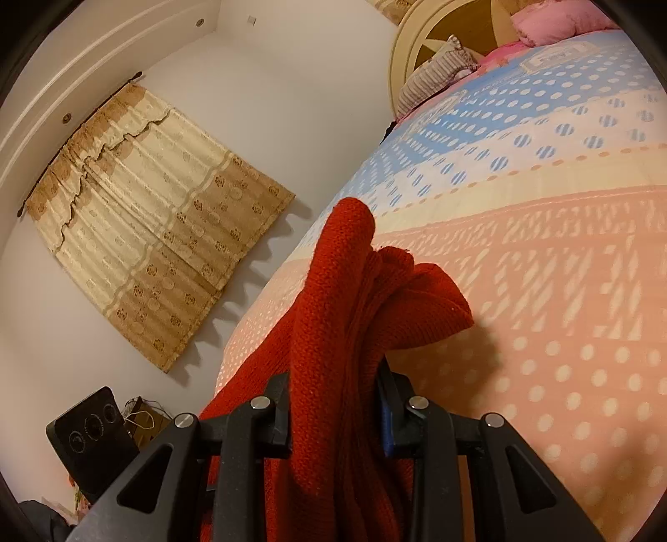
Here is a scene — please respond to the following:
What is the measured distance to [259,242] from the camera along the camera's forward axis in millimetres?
1731

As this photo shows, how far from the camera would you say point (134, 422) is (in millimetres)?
1162

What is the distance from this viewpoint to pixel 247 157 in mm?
1640

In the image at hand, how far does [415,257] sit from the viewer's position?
295mm

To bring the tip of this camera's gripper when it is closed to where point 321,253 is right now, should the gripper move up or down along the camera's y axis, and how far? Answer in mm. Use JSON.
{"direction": "up", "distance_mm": 49}

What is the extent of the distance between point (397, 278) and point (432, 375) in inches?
4.25

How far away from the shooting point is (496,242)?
20.3cm

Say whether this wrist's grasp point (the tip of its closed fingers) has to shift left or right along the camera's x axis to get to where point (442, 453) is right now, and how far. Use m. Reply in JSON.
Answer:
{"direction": "right", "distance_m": 0.027}

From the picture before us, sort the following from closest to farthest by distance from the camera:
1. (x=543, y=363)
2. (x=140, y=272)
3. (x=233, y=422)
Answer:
(x=233, y=422)
(x=543, y=363)
(x=140, y=272)

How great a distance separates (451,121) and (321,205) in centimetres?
145.6

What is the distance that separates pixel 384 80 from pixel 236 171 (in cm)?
128.6

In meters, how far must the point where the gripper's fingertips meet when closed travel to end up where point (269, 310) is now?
0.544

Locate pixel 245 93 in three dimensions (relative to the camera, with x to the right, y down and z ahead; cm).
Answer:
(-75.2, -160.8, 158.3)

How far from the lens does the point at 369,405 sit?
0.089 m

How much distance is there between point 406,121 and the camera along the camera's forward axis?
3.573ft

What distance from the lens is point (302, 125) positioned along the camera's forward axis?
180.8cm

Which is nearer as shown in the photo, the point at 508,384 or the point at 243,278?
the point at 508,384

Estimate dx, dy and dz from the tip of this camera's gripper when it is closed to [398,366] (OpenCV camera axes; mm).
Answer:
(52, 31, 79)

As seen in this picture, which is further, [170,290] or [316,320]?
[170,290]

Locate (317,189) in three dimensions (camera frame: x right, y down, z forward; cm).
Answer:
(-14.9, -76.6, 189.4)

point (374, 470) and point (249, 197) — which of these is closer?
point (374, 470)

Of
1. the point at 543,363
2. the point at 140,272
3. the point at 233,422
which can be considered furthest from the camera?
the point at 140,272

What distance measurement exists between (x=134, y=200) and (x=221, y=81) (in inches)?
48.77

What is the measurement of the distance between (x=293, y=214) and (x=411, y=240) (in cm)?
162.4

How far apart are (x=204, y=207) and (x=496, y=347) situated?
177.4 cm

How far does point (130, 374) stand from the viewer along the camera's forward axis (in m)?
1.343

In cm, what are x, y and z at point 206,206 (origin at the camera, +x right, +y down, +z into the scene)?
(-87.1, -54.6, 150.4)
